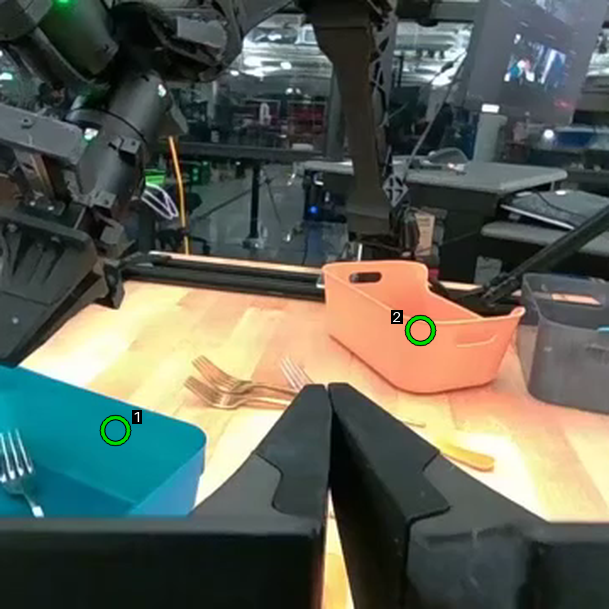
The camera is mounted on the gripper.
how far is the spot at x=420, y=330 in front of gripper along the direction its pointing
Approx. 35.8 cm
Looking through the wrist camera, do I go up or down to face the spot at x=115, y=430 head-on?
Down
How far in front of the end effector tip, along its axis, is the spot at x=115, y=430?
Approx. 20.2 cm
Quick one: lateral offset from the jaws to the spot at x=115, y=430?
11.0 cm to the left
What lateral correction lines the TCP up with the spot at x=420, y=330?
12.1 cm to the right
